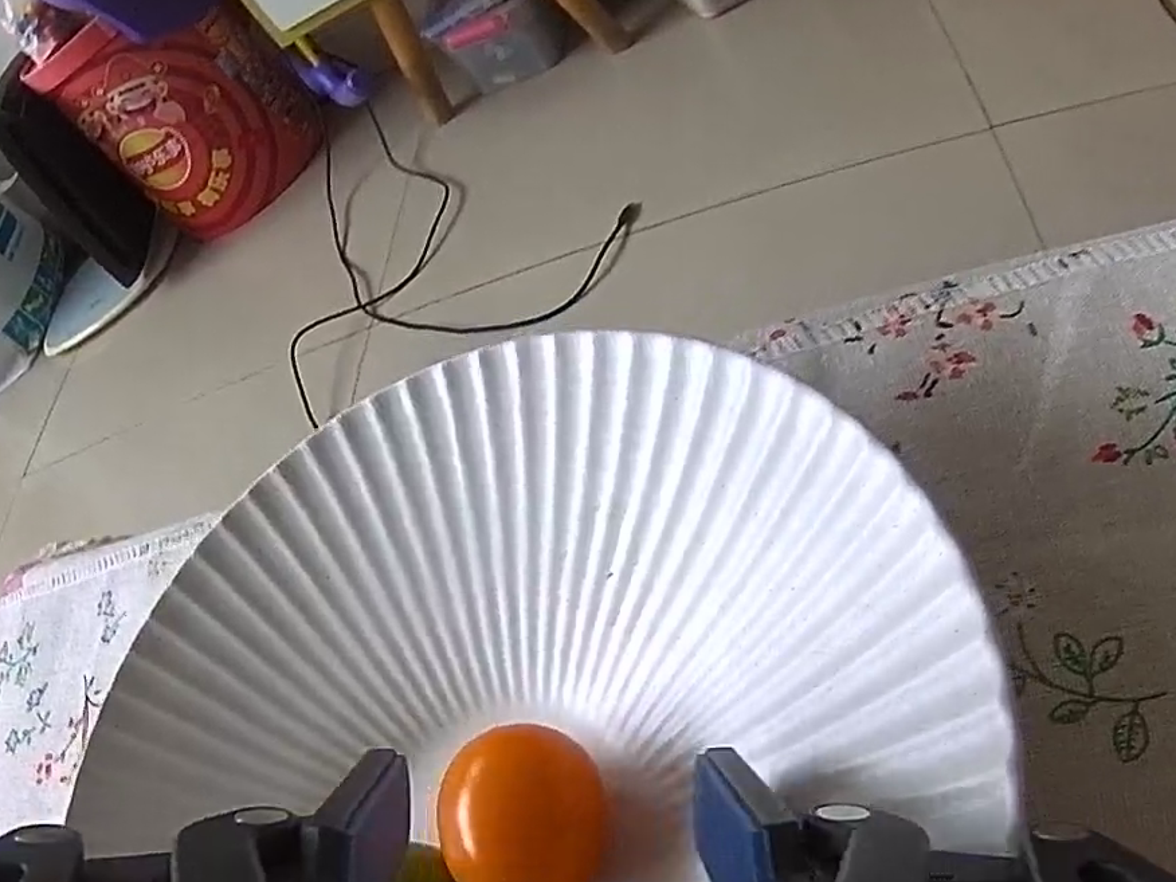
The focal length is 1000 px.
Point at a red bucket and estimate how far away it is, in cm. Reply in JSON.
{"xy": [200, 114], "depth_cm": 107.3}
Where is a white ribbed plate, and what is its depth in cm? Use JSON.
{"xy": [639, 544], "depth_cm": 19.8}
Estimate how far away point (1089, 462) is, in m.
0.180
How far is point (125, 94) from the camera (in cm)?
102.3
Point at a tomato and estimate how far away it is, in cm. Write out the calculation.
Position in the image: (521, 804)
Edges: (436, 822), (606, 822)
Span in the image = 606 - 436 = 170 px
Physical span ≈ 3.1 cm
Distance from the camera = focal length · physical span / span in the image = 1000 · 3.1 / 170 = 18.2 cm
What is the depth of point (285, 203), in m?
1.156
